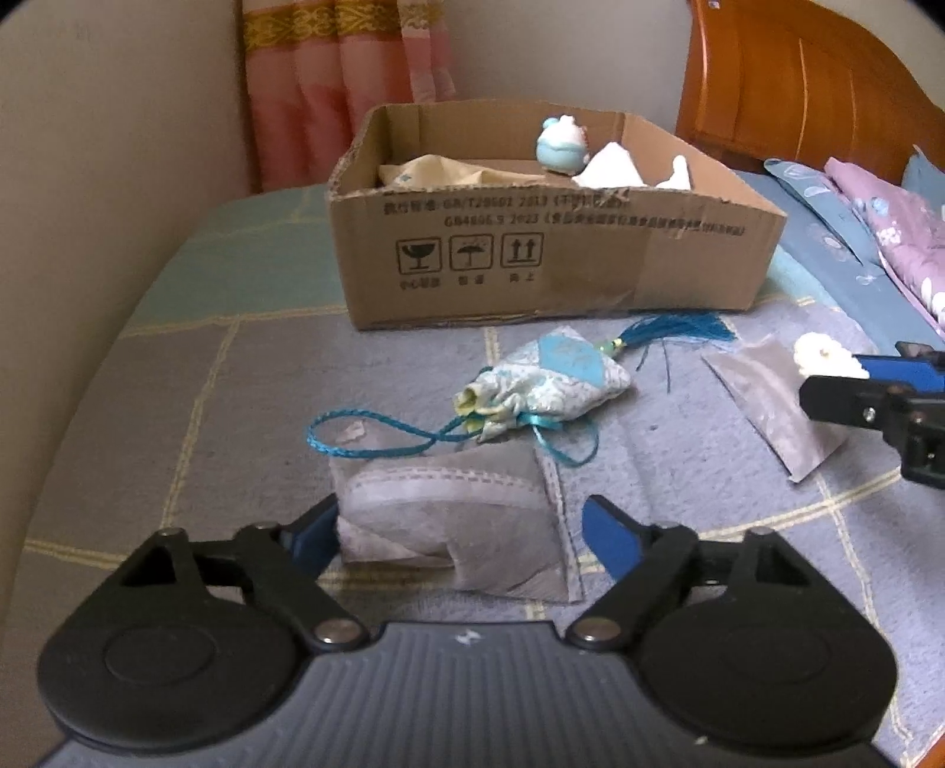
<question>Camera's view: is leftward or rightward the way to push the flat pouch at (768, 402) so it ends up touching the folded grey pouch at (455, 520)?</question>
<answer>leftward</answer>
<question>For someone opposite the camera, to bring the blue patterned sachet at (555, 378) closer to the flat pouch at (768, 402), should I say move it to your left or right?</question>
<answer>left</answer>
